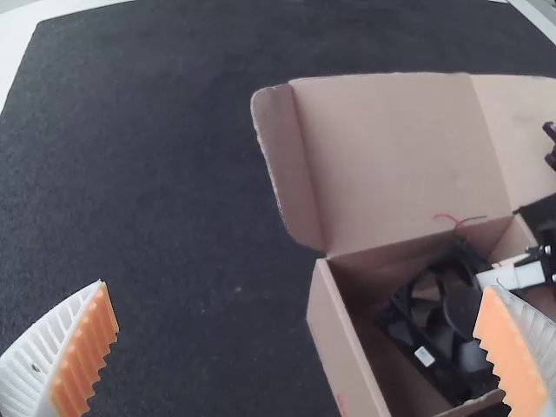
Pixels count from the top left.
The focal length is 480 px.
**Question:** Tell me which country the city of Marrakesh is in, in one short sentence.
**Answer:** Marrakesh is in Morocco.

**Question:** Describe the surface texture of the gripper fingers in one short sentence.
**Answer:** The gripper fingers have rows of ridges along them.

**Question:** What is the depth value of pixel x=327, y=229? Round it.
**Answer:** About 32 centimeters.

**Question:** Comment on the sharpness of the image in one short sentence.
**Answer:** The image is somewhat soft and low in resolution, but the main objects are still recognisable.

**Question:** Okay, the box at x=334, y=340 versus pixel x=492, y=153: which one's closer to the camera?
**Answer:** The box at x=334, y=340.

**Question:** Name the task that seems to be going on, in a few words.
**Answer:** Packing or unpacking a computer fan.

**Question:** i need the depth for pixel x=240, y=303
Round it.
**Answer:** About 39 centimeters from the camera.

